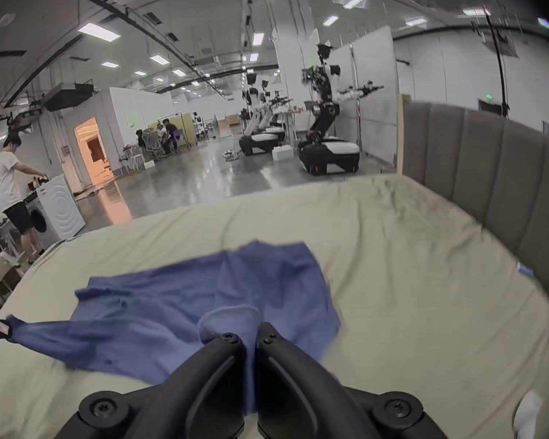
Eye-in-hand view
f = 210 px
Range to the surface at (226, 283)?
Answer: approx. 39.3 centimetres
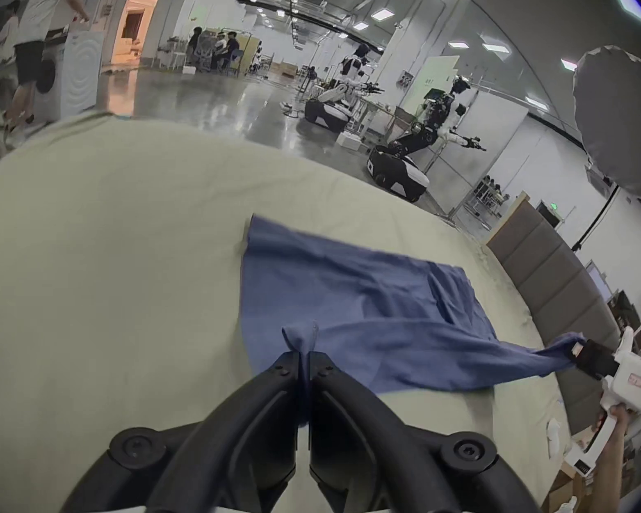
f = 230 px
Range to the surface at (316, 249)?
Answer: approx. 38.3 centimetres
